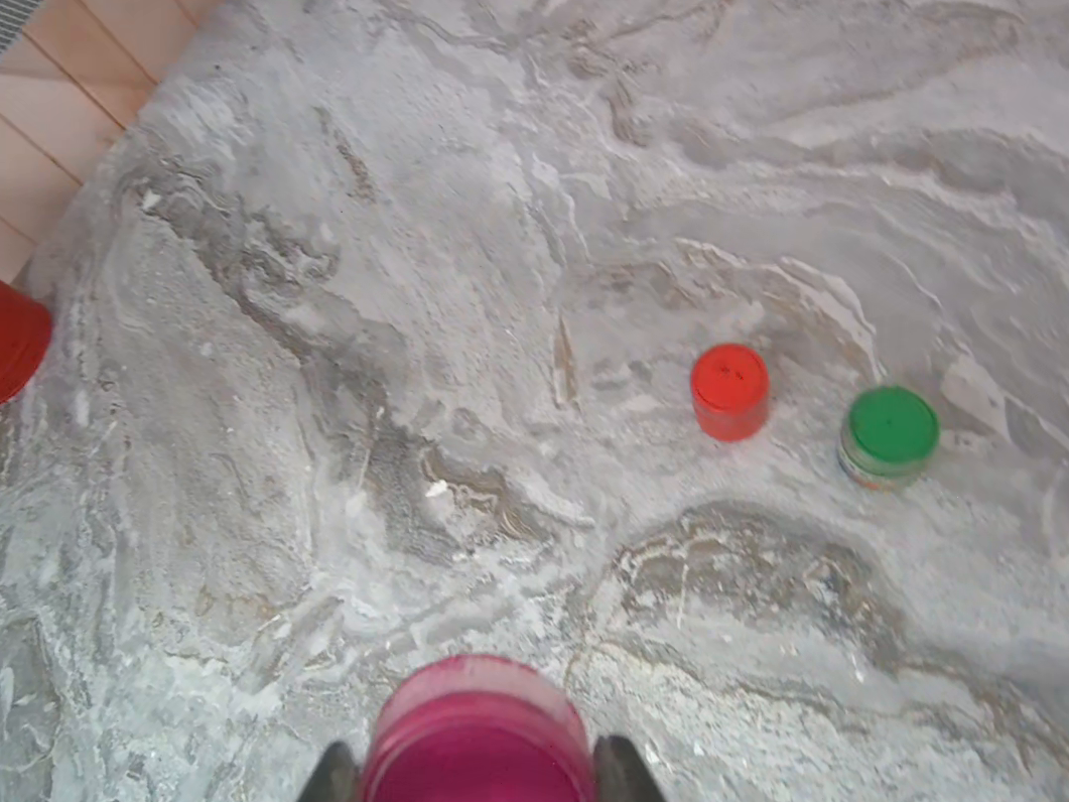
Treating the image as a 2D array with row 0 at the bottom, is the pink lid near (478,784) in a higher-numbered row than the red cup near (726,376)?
no
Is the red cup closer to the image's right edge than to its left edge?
yes
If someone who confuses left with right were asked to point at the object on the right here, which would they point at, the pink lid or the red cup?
the pink lid
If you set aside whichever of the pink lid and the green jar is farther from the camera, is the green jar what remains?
no
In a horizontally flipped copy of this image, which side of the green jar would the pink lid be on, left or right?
right
